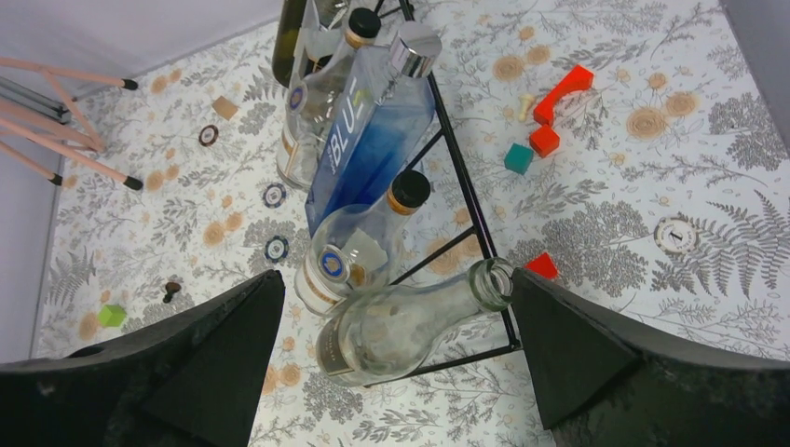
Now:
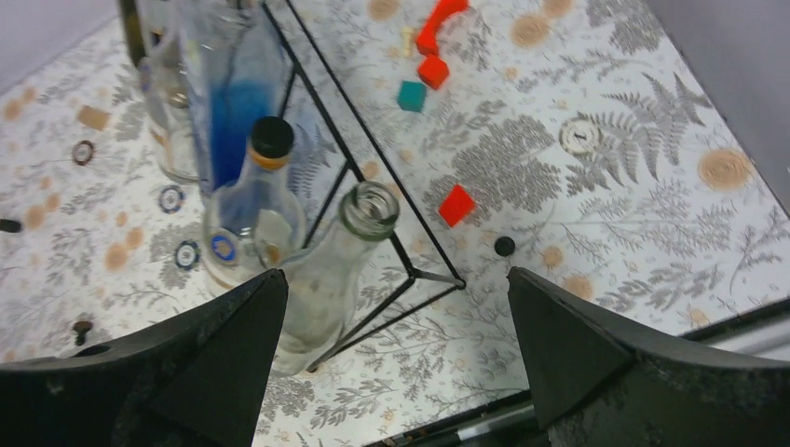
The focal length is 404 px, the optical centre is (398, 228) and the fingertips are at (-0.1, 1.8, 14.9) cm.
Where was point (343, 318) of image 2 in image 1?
[425, 356]
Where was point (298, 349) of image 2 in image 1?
[364, 367]
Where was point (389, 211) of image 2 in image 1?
[505, 286]
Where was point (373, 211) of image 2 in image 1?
[494, 283]
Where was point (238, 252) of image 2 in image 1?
[344, 271]
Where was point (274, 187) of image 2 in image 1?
[393, 227]
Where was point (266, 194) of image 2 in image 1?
[384, 230]
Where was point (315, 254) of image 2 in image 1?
[423, 297]
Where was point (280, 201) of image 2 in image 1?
[392, 238]
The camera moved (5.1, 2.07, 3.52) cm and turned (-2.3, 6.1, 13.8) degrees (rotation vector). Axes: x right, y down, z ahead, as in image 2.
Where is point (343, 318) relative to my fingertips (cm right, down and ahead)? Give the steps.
In image 1: (425, 356)
Lens distortion: small
With the camera's turn undone = (425, 356) rotated by (2.3, -6.1, -13.8) degrees = (410, 333)
Parallax in x = 410 - 343 = 67 px
Pixels from centre = 410 - 398 = 12 px
Depth = (focal length · move right - pixels from centre · move ahead) / parallax = (404 · 5.1 - 12 · 3.52) / 67 = (2060.4 - 42.24) / 67 = 2018.16 / 67 = 30.1 cm
Right of the camera = (x - centre x) · depth / focal length = (343 - 398) · 30.1 / 404 = -4.1 cm
Down from the camera = (y - centre y) · depth / focal length = (318 - 228) · 30.1 / 404 = 6.7 cm
From the fingertips = (right, down, depth) - fingertips = (-4.1, 6.7, 30.1) - (-0.1, 1.8, 14.9) = (-4.0, 4.9, 15.2) cm
Is that point where the fingertips would close? no
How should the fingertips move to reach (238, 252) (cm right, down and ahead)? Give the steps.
In image 1: (344, 271)
Lens distortion: small
With the camera's turn undone = (344, 271) rotated by (2.3, -6.1, -13.8) degrees = (310, 272)
Parallax in x = 310 - 238 = 72 px
Pixels from centre = 310 - 398 = -88 px
Depth = (focal length · move right - pixels from centre · move ahead) / parallax = (404 · 5.1 - (-88) · 3.52) / 72 = (2060.4 - (-309.76)) / 72 = 2370.16 / 72 = 32.9 cm
Right of the camera ≈ -13.2 cm
Down from the camera ≈ 2.0 cm
From the fingertips = (right, down, depth) - fingertips = (-13.2, 2.0, 32.9) - (-0.1, 1.8, 14.9) = (-13.1, 0.2, 18.0) cm
Is that point where the fingertips would close? no
